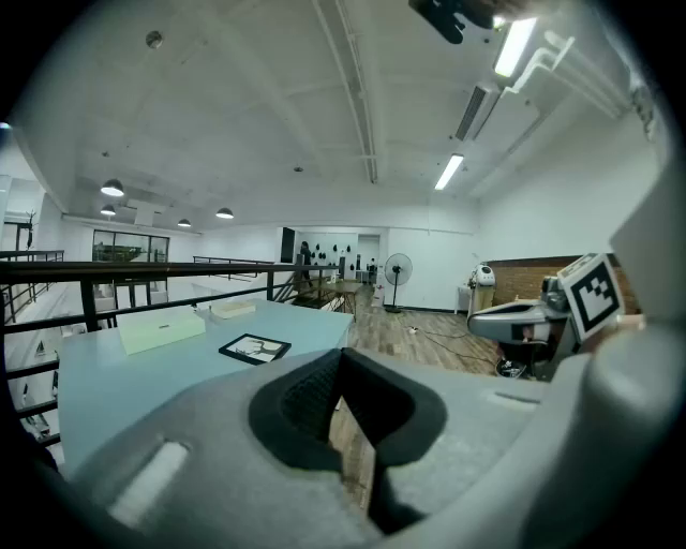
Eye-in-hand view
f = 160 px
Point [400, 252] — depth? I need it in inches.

Somewhere near 159.3 inches.

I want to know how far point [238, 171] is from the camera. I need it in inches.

Depth: 139.7 inches.

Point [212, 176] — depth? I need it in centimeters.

Somewhere near 344.9 centimeters.

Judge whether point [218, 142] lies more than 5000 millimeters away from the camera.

no

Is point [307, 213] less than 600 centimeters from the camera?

yes

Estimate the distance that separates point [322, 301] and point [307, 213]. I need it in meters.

2.572 meters

